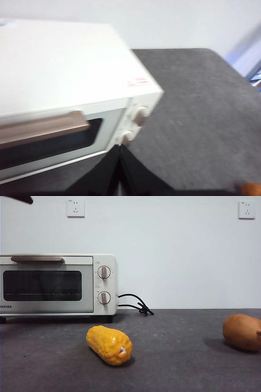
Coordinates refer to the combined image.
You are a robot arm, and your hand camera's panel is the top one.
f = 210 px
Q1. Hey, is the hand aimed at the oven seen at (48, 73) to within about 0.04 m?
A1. no

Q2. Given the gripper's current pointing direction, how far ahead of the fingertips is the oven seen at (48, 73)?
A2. The oven seen at (48, 73): 18.6 cm.

